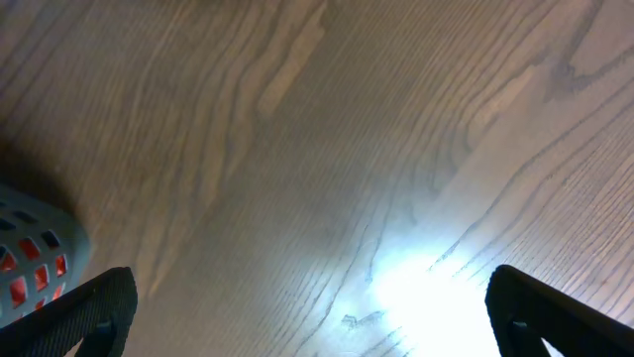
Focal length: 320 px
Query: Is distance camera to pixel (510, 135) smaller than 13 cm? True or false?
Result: False
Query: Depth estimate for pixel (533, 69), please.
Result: 29.8 cm
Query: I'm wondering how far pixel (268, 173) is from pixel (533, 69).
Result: 26.9 cm
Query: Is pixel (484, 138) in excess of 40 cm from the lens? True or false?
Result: False
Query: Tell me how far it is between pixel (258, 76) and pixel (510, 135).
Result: 24.9 cm
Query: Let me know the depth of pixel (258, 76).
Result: 30.3 cm
